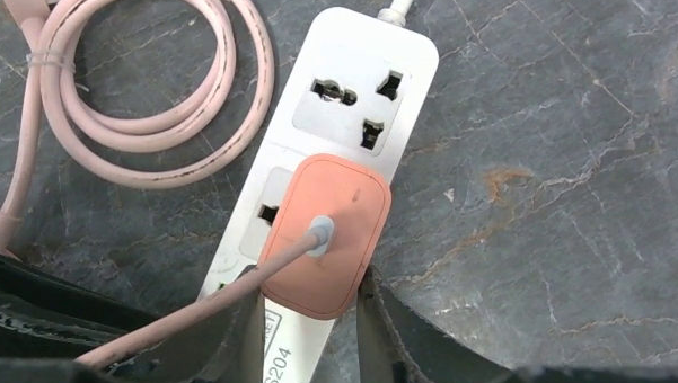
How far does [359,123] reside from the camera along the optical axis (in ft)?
0.58

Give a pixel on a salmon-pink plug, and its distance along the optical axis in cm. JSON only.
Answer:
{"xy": [325, 235], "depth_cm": 13.5}

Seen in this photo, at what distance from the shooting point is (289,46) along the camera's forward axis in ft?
0.71

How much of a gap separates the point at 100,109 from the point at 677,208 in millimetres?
245

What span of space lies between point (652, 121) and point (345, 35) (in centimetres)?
12.4

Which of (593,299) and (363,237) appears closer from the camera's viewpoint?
(363,237)

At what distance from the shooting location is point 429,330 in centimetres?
9.4

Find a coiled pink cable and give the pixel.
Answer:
(147,72)

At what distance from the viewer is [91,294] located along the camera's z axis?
0.17 m

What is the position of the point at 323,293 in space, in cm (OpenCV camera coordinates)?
(-0.5, 2.9, 13.5)

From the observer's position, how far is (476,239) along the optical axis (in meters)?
0.20

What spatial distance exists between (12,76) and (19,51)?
0.01 metres

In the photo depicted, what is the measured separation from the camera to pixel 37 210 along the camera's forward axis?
0.22 m

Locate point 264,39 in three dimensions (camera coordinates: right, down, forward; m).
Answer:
(-0.032, -0.065, 0.212)

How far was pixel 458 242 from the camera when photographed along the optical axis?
0.641 ft

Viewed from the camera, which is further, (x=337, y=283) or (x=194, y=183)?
(x=194, y=183)

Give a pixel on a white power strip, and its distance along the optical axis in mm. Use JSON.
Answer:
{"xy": [350, 95], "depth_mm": 180}

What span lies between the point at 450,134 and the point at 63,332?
15.5 centimetres

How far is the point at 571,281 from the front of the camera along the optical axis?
18.8 cm

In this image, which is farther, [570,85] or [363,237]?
[570,85]
